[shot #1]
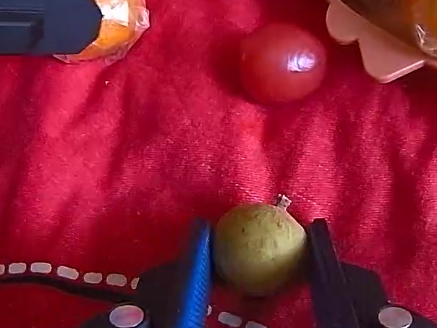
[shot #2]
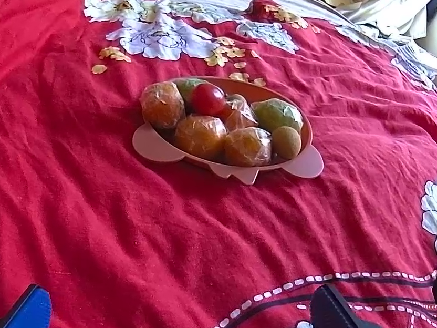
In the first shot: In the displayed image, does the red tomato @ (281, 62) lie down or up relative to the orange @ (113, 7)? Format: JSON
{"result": "down"}

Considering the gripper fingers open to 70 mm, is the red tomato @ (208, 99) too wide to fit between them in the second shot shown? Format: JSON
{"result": false}

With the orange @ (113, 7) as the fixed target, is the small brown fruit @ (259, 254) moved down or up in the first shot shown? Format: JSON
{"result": "up"}

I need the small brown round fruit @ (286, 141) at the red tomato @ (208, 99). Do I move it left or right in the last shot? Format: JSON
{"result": "left"}

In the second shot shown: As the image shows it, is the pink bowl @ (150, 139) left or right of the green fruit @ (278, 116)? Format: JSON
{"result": "left"}

